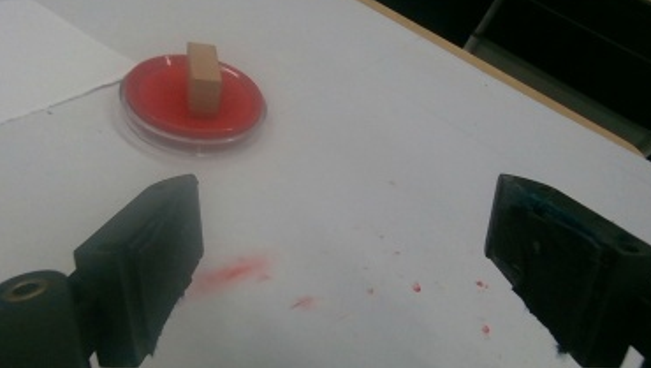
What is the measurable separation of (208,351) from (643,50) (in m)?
1.668

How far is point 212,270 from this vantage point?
157 millimetres

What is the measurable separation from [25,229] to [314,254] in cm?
11.7

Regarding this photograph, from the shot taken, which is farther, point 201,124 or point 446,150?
point 446,150

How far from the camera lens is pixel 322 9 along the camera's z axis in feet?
1.324

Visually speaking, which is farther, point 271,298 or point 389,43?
point 389,43

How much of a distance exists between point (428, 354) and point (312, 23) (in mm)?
313

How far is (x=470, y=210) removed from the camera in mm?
243

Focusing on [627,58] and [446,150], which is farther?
[627,58]

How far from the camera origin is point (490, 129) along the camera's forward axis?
13.08 inches

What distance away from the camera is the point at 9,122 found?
6.94 inches

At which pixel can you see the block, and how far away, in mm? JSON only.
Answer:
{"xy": [203, 78], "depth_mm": 185}

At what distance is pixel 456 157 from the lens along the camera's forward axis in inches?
11.12

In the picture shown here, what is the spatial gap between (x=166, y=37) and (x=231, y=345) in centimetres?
22.6

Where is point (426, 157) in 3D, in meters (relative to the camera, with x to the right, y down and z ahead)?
(0.070, -0.018, 0.269)

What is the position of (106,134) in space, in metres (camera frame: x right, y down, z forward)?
(-0.111, -0.025, 0.190)

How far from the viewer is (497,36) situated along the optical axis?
1.507m

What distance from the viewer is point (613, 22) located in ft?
4.251
